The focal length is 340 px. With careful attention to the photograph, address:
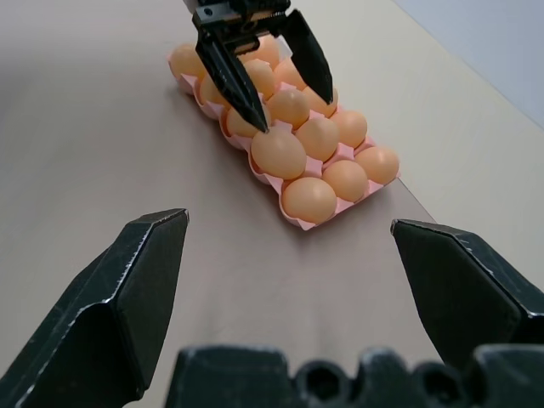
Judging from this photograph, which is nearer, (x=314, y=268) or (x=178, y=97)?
(x=314, y=268)

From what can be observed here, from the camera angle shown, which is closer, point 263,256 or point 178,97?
point 263,256

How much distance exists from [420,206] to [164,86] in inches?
11.19

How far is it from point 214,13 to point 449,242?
0.22 m

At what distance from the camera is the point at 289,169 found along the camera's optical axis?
267 millimetres

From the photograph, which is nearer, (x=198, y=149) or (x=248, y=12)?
(x=248, y=12)

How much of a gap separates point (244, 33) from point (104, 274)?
0.782 feet

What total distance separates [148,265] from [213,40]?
0.676 feet

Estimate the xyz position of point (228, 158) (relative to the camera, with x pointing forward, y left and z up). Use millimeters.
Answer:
(303, 36, 40)

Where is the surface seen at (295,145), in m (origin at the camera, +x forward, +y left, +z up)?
(0.276, -0.022, 0.047)

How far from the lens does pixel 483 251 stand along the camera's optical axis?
0.07 meters

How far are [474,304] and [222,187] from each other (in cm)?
22.9

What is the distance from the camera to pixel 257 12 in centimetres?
23.9

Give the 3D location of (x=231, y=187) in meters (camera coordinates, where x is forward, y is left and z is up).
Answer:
(0.282, 0.030, 0.013)

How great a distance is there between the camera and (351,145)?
0.32 metres

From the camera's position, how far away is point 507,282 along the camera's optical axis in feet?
0.20

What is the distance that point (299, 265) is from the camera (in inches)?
9.82

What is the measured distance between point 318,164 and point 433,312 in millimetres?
218

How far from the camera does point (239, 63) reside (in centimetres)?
23.6

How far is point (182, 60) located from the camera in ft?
1.01

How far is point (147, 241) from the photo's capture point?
7.0cm
